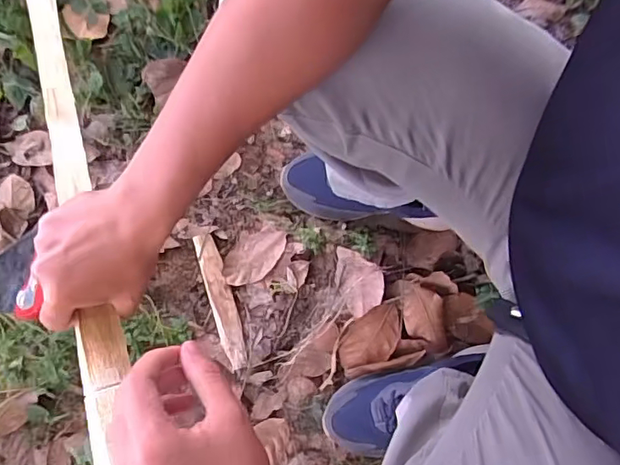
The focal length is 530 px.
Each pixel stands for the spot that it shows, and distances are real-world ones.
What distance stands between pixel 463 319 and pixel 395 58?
1.554 ft

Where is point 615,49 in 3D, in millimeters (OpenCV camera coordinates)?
(153, -92, 264)

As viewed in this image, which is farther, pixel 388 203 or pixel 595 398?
pixel 388 203

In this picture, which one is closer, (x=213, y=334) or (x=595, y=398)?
(x=595, y=398)

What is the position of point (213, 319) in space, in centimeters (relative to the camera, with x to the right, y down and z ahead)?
(-15.1, 13.6, 82.5)

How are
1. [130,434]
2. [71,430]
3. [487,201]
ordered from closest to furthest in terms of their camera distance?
[130,434] < [487,201] < [71,430]

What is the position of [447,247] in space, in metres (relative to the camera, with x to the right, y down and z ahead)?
(0.207, 0.022, 0.796)

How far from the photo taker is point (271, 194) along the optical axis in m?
0.853

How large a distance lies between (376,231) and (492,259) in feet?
0.877

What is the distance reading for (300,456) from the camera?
778mm

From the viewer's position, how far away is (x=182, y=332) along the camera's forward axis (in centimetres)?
80.0

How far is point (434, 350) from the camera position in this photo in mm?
773

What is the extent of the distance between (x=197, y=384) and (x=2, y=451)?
24.47 inches

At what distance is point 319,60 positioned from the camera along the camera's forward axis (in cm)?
35.1

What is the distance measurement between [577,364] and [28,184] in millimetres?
828

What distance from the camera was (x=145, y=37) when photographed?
0.851 metres

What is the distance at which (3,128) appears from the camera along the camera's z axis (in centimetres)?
89.0

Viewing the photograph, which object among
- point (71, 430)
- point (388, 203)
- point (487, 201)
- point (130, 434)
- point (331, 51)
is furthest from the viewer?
point (71, 430)

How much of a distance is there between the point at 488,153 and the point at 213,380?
11.93 inches

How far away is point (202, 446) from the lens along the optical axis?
30.7 centimetres

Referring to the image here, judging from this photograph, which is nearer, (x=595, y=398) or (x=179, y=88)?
(x=595, y=398)

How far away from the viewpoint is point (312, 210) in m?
0.825

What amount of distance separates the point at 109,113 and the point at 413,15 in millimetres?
618
